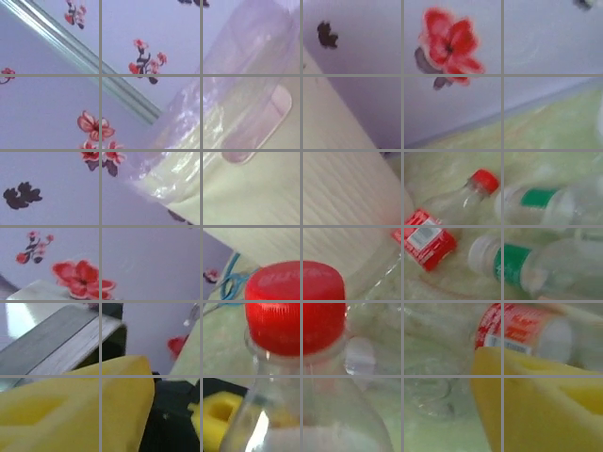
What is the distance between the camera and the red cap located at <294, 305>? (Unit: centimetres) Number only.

9.6

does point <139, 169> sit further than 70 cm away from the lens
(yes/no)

no

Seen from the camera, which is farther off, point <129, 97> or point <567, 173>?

point <129, 97>

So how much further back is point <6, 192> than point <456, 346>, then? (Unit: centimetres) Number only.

33.0

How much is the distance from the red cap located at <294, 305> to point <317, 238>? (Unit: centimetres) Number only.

32.7

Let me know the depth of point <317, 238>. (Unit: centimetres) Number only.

42.3

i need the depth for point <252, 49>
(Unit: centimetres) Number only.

32.2

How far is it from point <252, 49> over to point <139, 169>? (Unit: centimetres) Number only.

15.6

